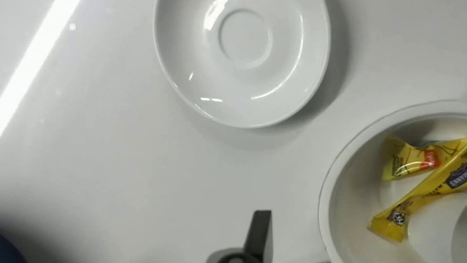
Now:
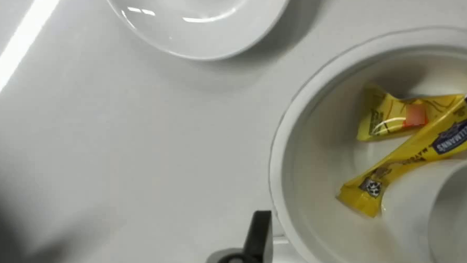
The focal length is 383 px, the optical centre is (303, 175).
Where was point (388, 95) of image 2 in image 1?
[406, 144]
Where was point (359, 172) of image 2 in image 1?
[386, 206]
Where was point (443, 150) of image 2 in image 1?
[455, 185]
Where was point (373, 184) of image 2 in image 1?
[399, 215]
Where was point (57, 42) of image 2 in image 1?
[124, 118]
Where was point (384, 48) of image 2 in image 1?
[406, 117]
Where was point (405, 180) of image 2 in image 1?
[426, 211]
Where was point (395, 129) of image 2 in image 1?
[413, 170]
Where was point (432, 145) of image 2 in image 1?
[445, 181]
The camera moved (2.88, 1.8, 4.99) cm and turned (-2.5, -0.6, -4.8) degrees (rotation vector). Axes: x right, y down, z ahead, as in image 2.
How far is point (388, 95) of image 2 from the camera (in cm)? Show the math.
Match in image 1: (406, 144)
Lens distortion: small
With the camera's turn undone = (406, 144) rotated by (2.5, 0.6, 4.8) degrees = (414, 136)
Parallax in y = 136 - 95 = 41 px
Pixels from centre = 136 - 175 = -39 px
Depth = (focal length * move down - pixels from centre * move ahead) / parallax = (383 * 1.8 - (-39) * 4.99) / 41 = (689.4 - (-194.61)) / 41 = 884.01 / 41 = 21.6 cm
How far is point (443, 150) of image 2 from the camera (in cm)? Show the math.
Match in image 1: (455, 185)
Lens distortion: small
With the camera's turn undone = (455, 185) rotated by (2.5, 0.6, 4.8) degrees = (459, 181)
Parallax in y = 181 - 150 = 31 px
Pixels from centre = 181 - 175 = 6 px
Depth = (focal length * move down - pixels from centre * move ahead) / parallax = (383 * 1.8 - 6 * 4.99) / 31 = (689.4 - 29.94) / 31 = 659.46 / 31 = 21.3 cm
